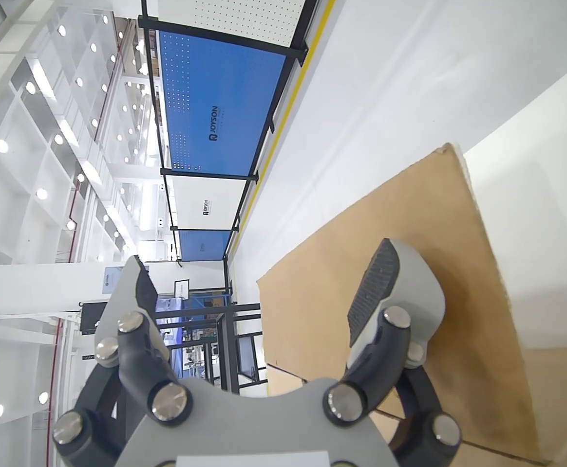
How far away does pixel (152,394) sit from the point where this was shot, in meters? 0.057 meters
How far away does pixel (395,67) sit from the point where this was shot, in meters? 1.047 meters
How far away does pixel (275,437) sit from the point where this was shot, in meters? 0.052 meters
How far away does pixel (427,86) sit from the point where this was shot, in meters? 0.900 meters
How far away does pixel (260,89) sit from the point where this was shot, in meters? 1.977 meters
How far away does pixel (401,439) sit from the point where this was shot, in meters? 0.070 meters
